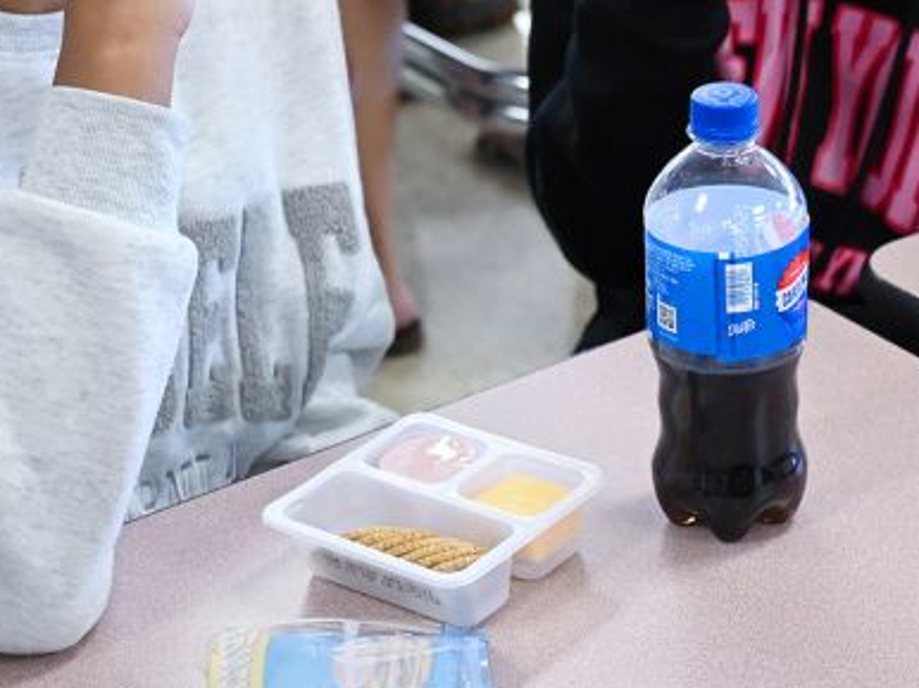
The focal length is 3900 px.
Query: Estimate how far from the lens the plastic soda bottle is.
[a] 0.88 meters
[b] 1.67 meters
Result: [b]
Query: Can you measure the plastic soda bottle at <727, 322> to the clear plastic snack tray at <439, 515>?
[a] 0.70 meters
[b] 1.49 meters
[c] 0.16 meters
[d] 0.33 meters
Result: [c]
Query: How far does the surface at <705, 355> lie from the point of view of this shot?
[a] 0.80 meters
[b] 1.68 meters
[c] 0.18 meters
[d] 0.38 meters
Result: [b]
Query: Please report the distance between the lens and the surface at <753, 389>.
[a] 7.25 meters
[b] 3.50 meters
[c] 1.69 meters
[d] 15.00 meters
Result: [c]
